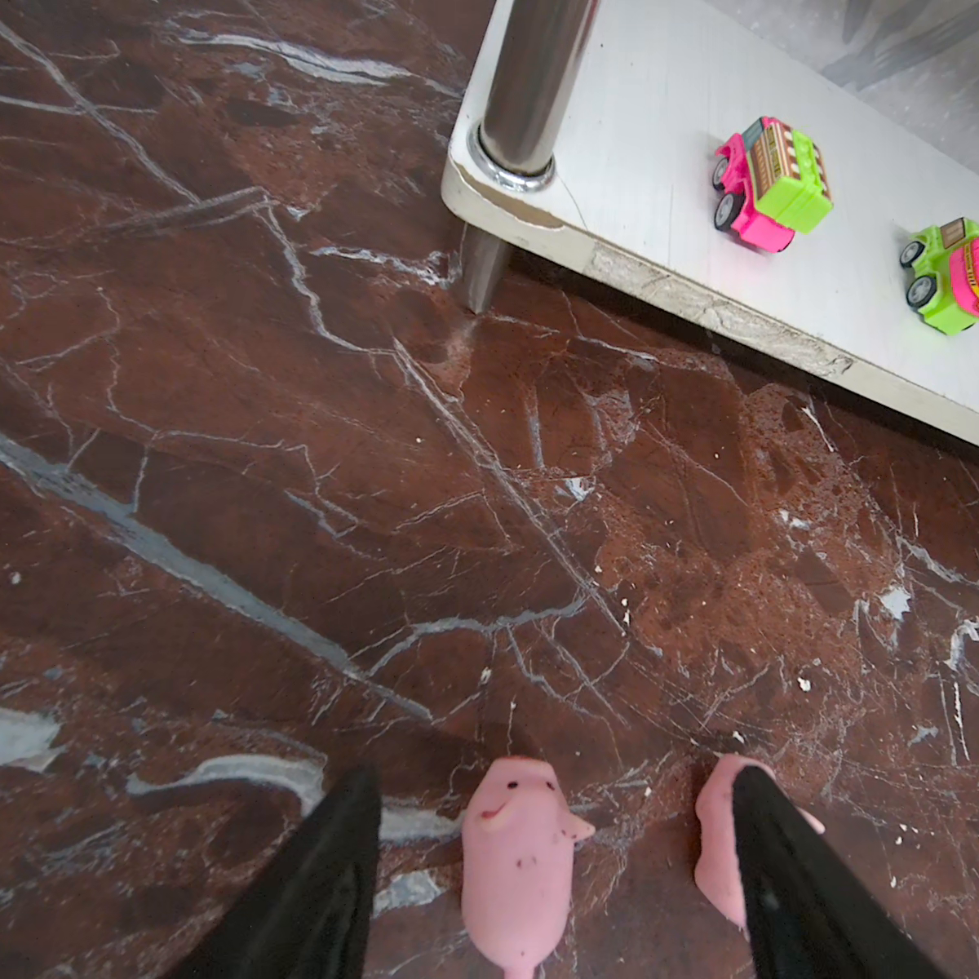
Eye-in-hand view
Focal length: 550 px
Input: Which side is the pink-and-green car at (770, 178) on compared to the pig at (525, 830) in the image, right or left?
(A) right
(B) left
Output: (A) right
Input: To get the pink-and-green car onto the pig, is the required image direction down or up?
(A) down
(B) up
Output: (A) down
